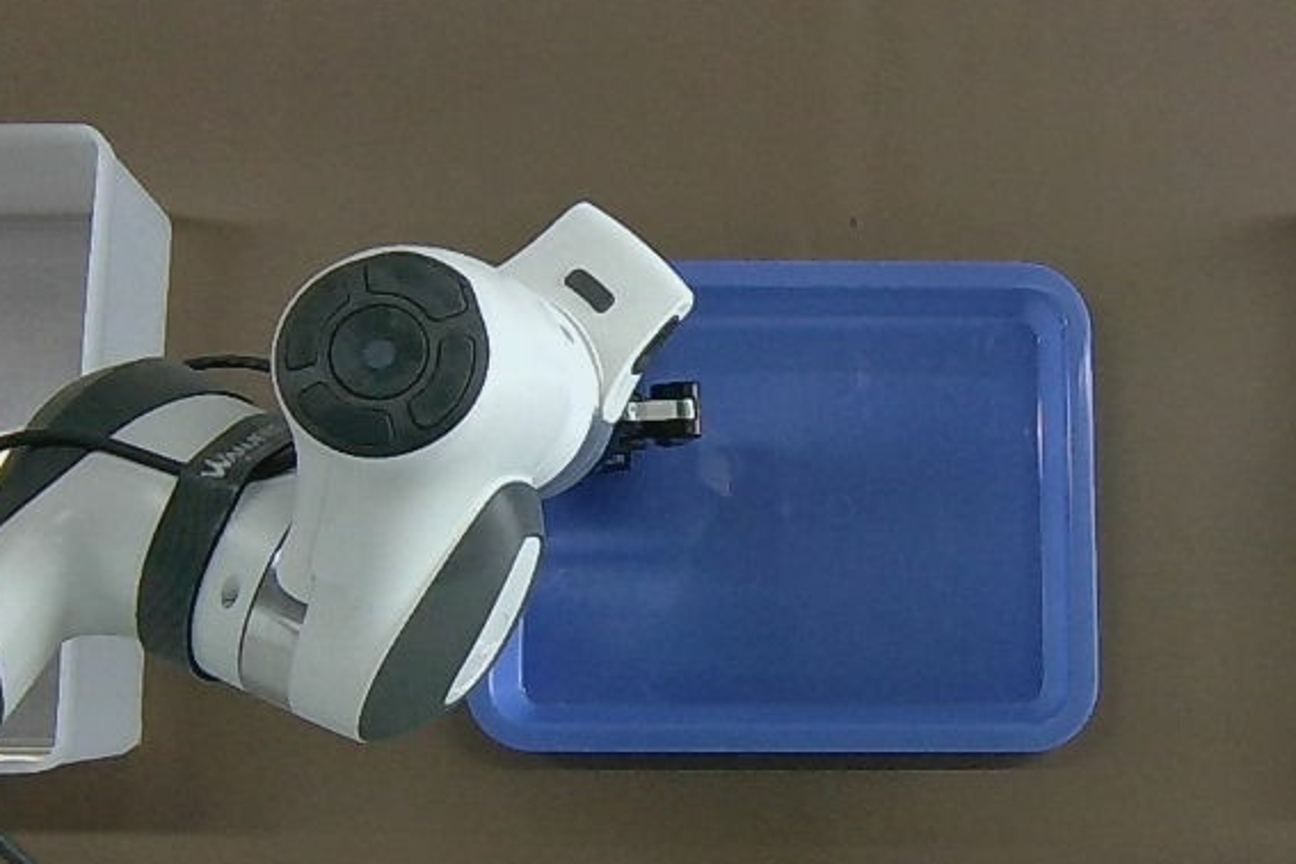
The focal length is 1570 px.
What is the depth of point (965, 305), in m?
0.889
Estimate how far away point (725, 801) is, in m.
0.858
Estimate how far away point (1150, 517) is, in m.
0.884
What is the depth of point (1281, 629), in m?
0.880
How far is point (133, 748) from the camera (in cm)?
84.6
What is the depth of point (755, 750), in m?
0.851
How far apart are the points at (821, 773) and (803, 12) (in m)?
0.444
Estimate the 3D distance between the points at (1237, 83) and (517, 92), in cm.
42.3
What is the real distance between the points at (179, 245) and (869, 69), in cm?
40.8
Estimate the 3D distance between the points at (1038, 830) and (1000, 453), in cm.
21.1
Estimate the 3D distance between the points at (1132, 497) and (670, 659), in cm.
27.4
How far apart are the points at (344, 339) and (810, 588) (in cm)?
39.5
